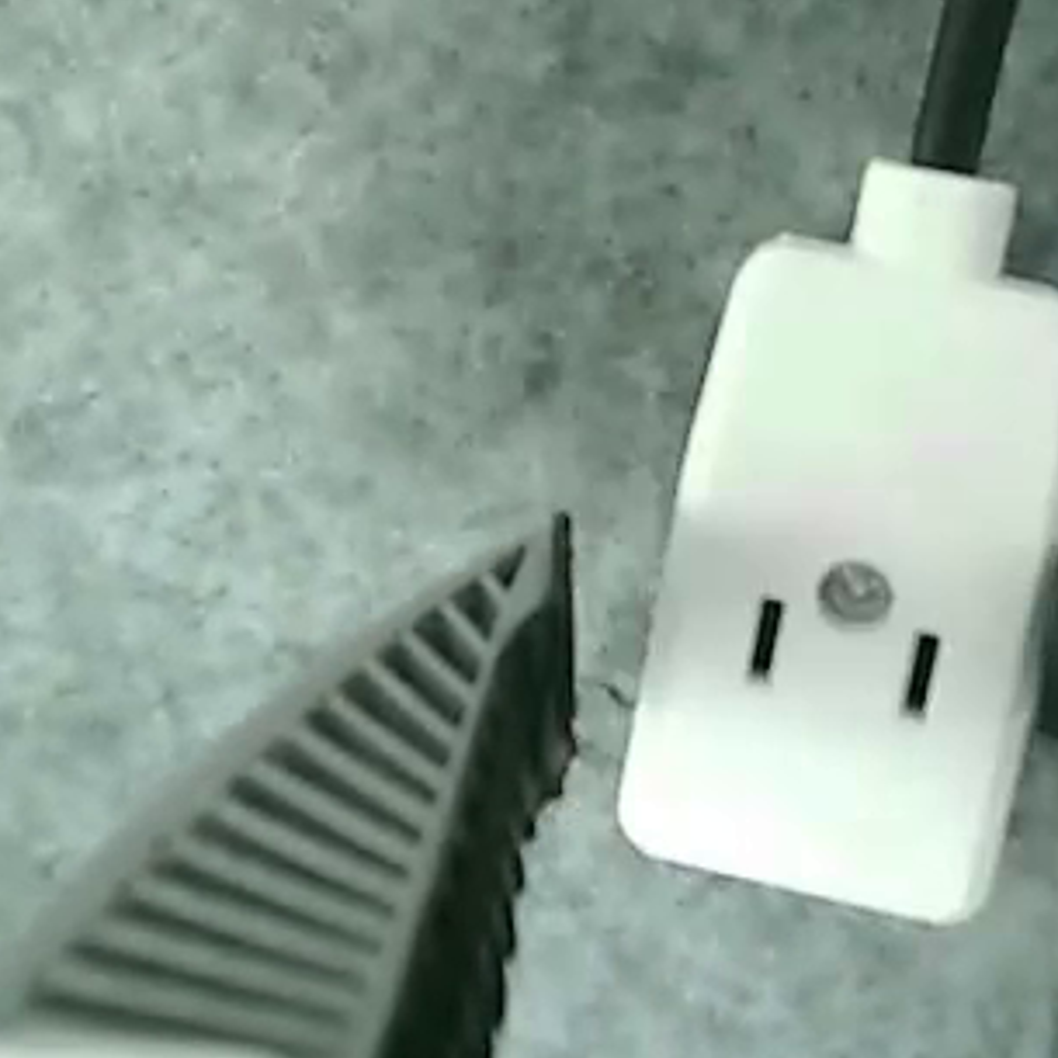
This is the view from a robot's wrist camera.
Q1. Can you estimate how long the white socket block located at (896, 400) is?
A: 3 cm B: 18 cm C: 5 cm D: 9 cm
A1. C

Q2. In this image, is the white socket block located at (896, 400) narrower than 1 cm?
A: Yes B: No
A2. B

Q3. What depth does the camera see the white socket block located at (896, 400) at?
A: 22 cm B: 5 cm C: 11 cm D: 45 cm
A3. C

